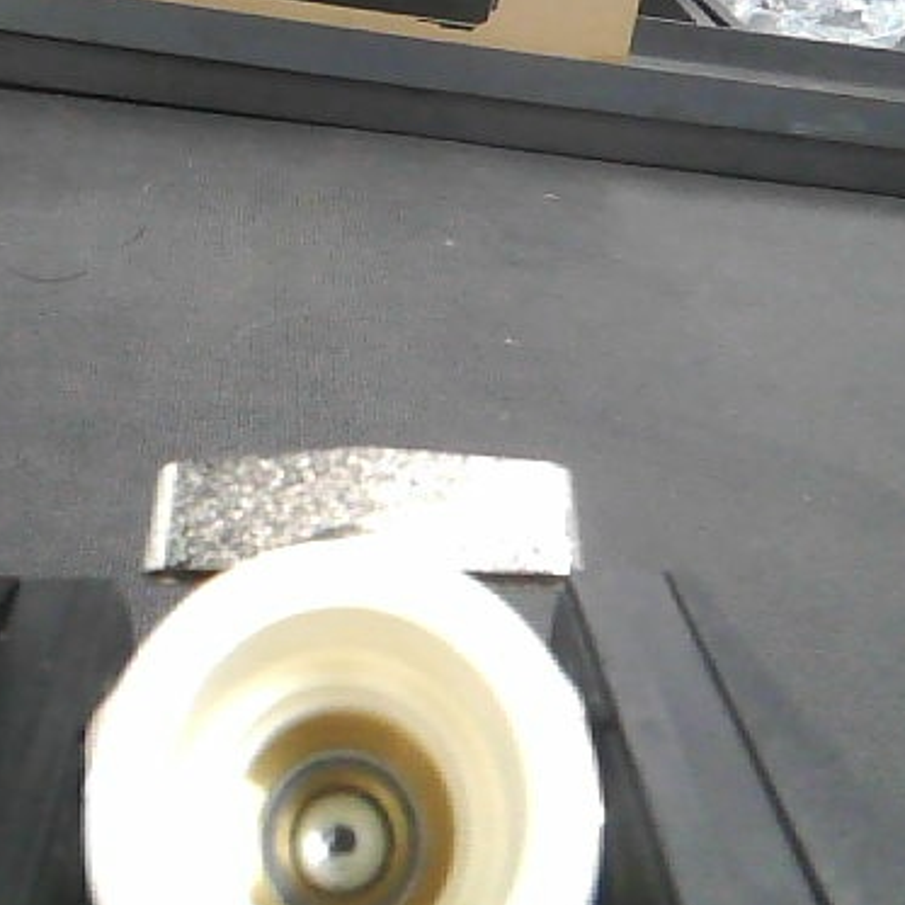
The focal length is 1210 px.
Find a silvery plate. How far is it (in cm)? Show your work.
Position in the image: (362, 515)
Endpoints: (154, 508), (574, 513)
Apparent span = sqrt((574 - 154)^2 + (513 - 508)^2) = 420 px
True span: about 4.7 cm
Distance = focal length * true span / apparent span = 1210 * 4.7 / 420 = 13.5 cm
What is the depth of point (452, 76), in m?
0.920
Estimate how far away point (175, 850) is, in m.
0.087
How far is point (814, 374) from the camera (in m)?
0.720
